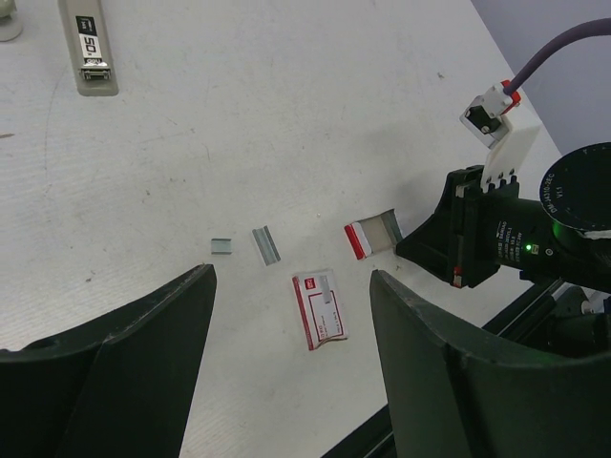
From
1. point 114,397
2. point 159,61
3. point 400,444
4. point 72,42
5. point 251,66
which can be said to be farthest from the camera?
point 251,66

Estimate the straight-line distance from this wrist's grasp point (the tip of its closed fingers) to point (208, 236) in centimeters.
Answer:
20.0

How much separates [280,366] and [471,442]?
0.28 metres

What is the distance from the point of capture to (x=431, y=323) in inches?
3.50

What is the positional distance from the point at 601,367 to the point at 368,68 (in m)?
0.51

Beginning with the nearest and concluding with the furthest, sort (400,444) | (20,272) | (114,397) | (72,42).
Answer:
(114,397) → (400,444) → (20,272) → (72,42)

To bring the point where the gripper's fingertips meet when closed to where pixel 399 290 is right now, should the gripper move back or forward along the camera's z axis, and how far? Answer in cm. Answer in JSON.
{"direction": "back", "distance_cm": 3.4}

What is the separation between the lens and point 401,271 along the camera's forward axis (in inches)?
16.04

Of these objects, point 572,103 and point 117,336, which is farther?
point 572,103

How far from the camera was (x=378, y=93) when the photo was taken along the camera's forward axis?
47.7 cm

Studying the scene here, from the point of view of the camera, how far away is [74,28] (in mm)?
298

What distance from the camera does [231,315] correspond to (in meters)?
0.32

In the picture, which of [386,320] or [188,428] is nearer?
[386,320]

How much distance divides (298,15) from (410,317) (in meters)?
0.47

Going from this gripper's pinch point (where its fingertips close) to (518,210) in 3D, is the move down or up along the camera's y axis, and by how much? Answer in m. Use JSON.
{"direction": "up", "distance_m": 0.035}

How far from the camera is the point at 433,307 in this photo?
0.331 feet

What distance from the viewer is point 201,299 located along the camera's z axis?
5.26 inches

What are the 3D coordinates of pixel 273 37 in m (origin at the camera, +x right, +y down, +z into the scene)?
(-0.035, -0.228, 0.434)

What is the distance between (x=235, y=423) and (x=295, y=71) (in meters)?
0.37

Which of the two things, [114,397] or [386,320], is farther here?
[386,320]

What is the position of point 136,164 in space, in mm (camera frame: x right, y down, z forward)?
(-145, -60, 325)

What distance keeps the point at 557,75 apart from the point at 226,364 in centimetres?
68.0

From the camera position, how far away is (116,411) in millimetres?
75

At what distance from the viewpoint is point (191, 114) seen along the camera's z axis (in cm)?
36.1

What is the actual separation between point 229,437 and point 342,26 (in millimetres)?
487

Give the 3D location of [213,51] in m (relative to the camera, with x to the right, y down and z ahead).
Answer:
(-0.095, -0.193, 0.394)

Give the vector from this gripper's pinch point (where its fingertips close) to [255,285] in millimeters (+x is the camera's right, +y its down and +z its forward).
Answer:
(-38, 30, 186)
